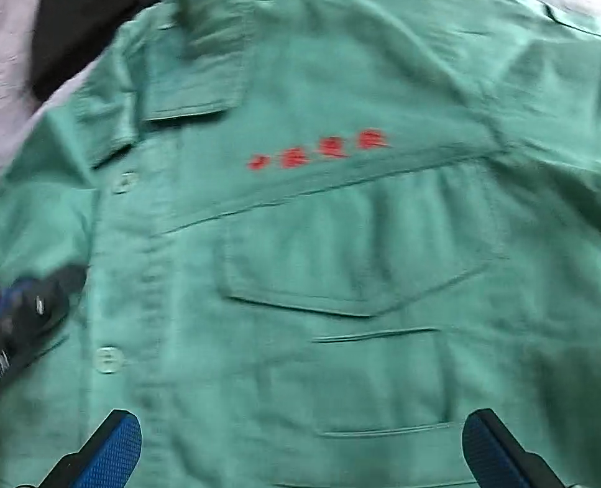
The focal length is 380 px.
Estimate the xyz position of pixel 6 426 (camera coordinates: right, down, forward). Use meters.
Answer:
(-0.241, 0.136, 0.216)

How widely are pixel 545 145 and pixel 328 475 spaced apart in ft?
0.670

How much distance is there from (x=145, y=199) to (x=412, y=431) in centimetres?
20.9

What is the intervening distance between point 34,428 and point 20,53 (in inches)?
20.40

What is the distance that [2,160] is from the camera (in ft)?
1.377

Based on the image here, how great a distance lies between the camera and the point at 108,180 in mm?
261

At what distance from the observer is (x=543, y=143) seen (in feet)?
0.582

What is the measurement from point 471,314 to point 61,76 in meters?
0.492

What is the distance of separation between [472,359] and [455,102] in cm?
14.4

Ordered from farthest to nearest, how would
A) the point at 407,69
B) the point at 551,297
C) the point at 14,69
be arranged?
1. the point at 14,69
2. the point at 407,69
3. the point at 551,297

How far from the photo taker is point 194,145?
23.8cm

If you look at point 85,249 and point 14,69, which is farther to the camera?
point 14,69

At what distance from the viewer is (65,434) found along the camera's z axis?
198 millimetres

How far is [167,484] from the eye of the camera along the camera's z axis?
0.541 ft

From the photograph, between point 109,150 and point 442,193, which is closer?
point 442,193

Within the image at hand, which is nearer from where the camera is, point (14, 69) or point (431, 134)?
point (431, 134)

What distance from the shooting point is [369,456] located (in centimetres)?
14.8

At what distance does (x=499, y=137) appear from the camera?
18.7 centimetres

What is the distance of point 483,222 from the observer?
173mm

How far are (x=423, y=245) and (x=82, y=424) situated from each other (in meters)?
0.230

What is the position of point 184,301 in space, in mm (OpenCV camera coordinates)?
(-65, 31, 205)

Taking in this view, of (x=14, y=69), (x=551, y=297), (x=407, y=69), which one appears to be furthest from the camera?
(x=14, y=69)

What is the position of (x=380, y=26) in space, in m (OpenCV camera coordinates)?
(0.055, -0.157, 0.237)
